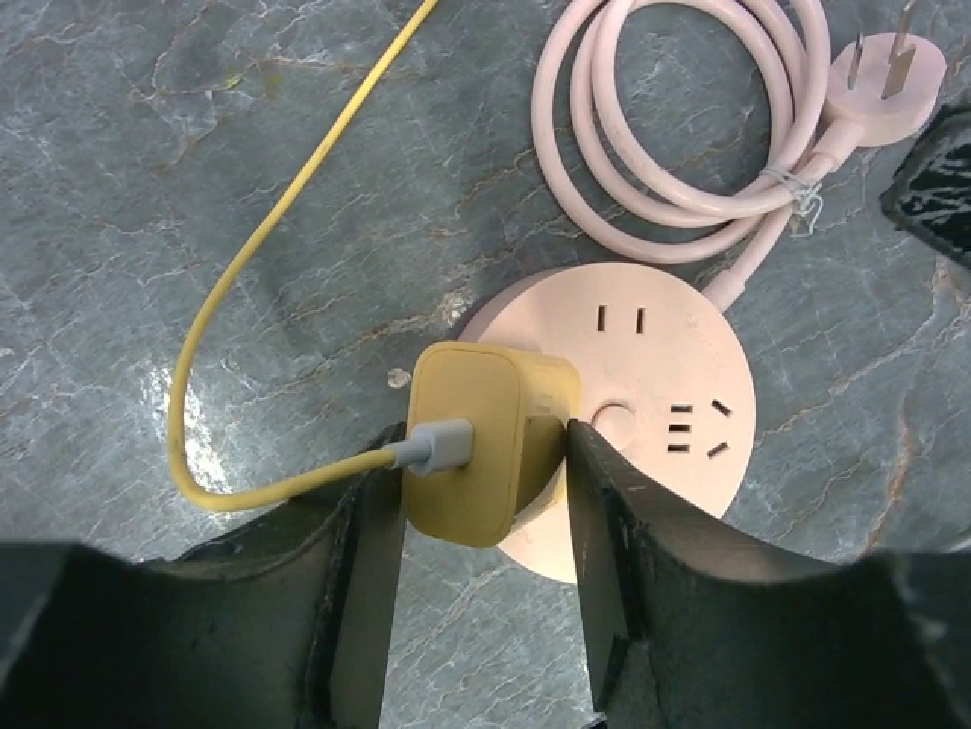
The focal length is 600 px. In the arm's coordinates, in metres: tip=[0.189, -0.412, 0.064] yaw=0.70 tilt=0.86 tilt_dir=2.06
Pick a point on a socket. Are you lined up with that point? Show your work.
Socket: at (659, 360)
Going straight down, the gripper lands at: (487, 441)
Error right in the picture ≈ 0.060 m
Error up in the picture ≈ 0.018 m
Picture right, in the arm's axes = (cos(yaw), sin(yaw)) = (cos(0.70), sin(0.70)) = (0.765, 0.644)
Picture up, in the arm's axes = (-sin(yaw), cos(yaw)) = (-0.644, 0.765)
Move = error right × picture right + error up × picture up = 0.060 × (0.765, 0.644) + 0.018 × (-0.644, 0.765) = (0.034, 0.052) m
Target = tip + move = (0.189, -0.412) + (0.034, 0.052) = (0.223, -0.360) m
Distance to move = √(0.034² + 0.052²) = 0.062 m
Lined up (within 0.02 m)? 0.062 ≥ 0.02, so no
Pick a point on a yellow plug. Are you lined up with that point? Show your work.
Yellow plug: at (518, 395)
Going straight down, the gripper lands at: (487, 441)
Error right in the picture ≈ -0.004 m
Error up in the picture ≈ 0.015 m
Picture right, in the arm's axes = (cos(yaw), sin(yaw)) = (cos(0.70), sin(0.70)) = (0.765, 0.644)
Picture up, in the arm's axes = (-sin(yaw), cos(yaw)) = (-0.644, 0.765)
Move = error right × picture right + error up × picture up = -0.004 × (0.765, 0.644) + 0.015 × (-0.644, 0.765) = (-0.013, 0.009) m
Target = tip + move = (0.189, -0.412) + (-0.013, 0.009) = (0.176, -0.403) m
Distance to move = √((-0.013)² + 0.009²) = 0.016 m
Lined up (within 0.02 m)? 0.016 < 0.02, so yes
